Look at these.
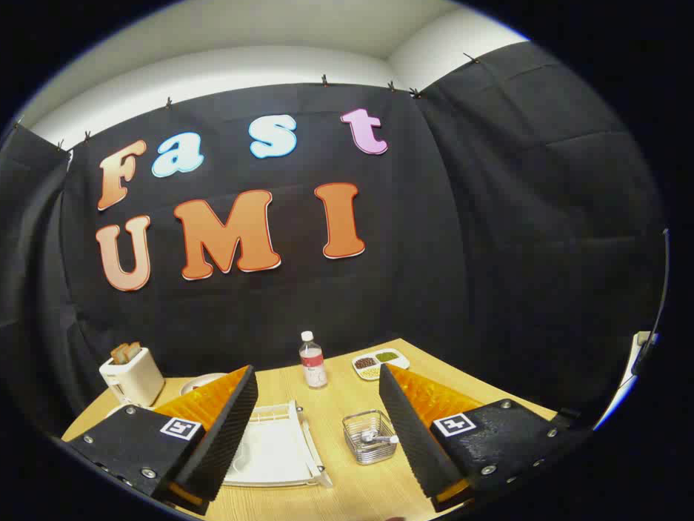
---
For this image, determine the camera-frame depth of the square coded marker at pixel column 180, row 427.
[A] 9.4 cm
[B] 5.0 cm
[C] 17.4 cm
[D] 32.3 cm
[B] 5.0 cm
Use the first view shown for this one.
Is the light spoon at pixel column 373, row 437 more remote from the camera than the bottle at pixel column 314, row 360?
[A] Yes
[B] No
[B] No
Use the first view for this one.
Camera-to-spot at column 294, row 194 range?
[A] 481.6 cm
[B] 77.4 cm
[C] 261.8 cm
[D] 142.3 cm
[B] 77.4 cm
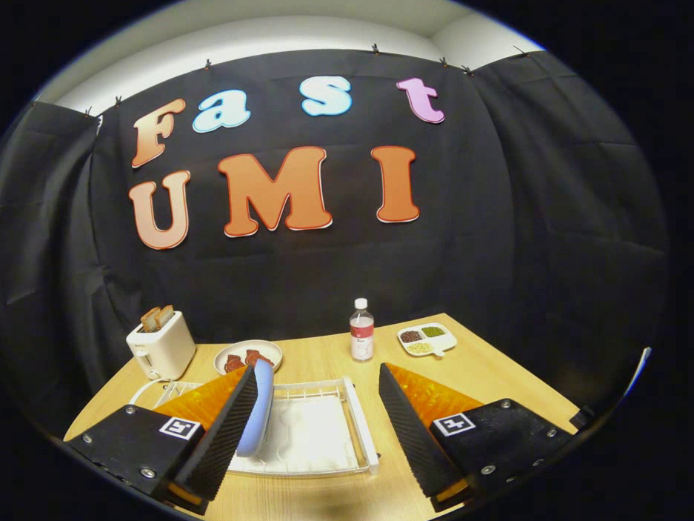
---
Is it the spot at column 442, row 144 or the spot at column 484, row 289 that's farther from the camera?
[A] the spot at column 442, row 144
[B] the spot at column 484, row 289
[B] the spot at column 484, row 289
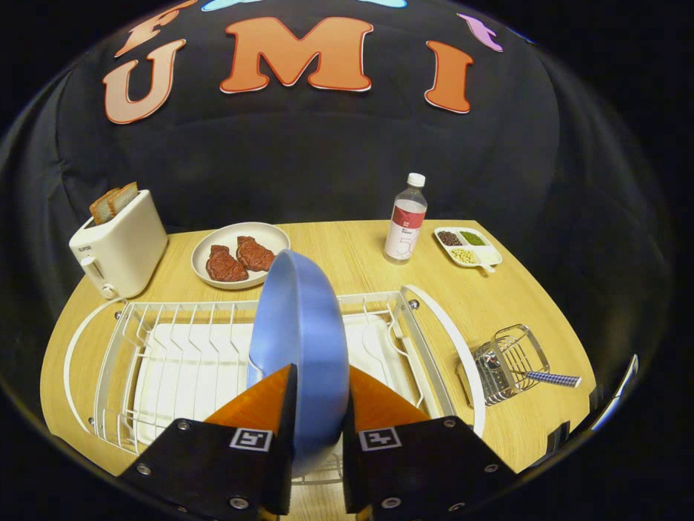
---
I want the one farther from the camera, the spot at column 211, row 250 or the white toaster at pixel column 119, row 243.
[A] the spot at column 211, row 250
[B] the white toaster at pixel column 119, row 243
[A] the spot at column 211, row 250
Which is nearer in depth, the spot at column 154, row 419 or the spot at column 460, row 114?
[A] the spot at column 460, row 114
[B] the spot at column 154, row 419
[B] the spot at column 154, row 419
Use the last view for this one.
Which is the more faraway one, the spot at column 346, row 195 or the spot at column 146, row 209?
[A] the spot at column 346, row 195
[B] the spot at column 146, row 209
[A] the spot at column 346, row 195
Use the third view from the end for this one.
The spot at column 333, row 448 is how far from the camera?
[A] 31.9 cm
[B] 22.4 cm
[A] 31.9 cm
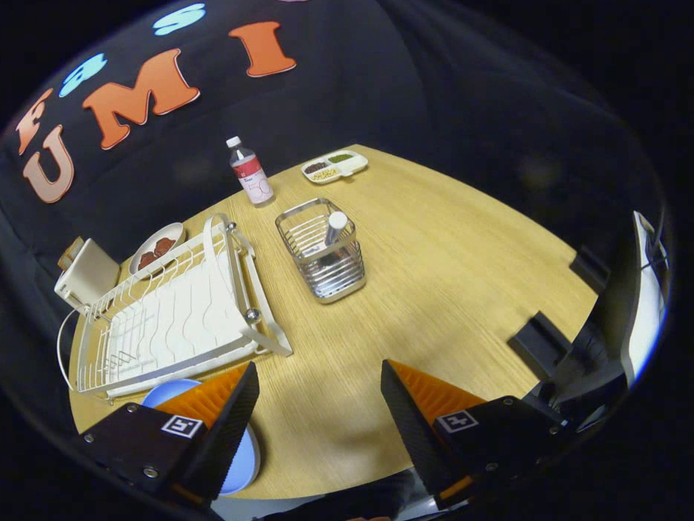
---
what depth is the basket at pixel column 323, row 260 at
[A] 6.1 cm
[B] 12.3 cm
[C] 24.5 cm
[C] 24.5 cm
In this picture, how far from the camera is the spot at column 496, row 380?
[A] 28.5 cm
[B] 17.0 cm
[B] 17.0 cm
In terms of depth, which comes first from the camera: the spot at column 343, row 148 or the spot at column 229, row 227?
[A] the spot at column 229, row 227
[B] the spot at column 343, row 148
[A] the spot at column 229, row 227
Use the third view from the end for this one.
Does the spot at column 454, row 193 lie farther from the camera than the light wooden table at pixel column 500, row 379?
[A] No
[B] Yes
[B] Yes
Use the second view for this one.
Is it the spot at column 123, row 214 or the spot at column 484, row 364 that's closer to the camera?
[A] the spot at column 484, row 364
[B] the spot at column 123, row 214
[A] the spot at column 484, row 364
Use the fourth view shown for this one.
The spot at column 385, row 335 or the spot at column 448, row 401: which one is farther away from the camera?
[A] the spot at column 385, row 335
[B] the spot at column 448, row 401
[A] the spot at column 385, row 335
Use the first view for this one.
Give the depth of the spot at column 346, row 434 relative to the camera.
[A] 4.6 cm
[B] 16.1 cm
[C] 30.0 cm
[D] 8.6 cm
[C] 30.0 cm
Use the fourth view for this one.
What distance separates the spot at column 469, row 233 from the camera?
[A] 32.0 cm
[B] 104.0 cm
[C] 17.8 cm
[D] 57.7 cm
[A] 32.0 cm
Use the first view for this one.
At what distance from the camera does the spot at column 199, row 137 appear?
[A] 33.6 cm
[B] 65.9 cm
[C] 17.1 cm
[B] 65.9 cm
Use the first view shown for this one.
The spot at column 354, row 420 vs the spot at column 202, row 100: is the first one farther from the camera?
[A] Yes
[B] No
[B] No
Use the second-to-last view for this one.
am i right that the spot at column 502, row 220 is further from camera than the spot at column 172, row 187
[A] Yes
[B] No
[A] Yes
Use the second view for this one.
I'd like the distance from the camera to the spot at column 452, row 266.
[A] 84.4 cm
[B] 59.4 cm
[A] 84.4 cm
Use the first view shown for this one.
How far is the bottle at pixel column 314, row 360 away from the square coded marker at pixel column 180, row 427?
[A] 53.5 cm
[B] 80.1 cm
[A] 53.5 cm
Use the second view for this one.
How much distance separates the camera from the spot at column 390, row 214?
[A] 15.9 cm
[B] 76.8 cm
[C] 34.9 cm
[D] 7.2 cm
[B] 76.8 cm
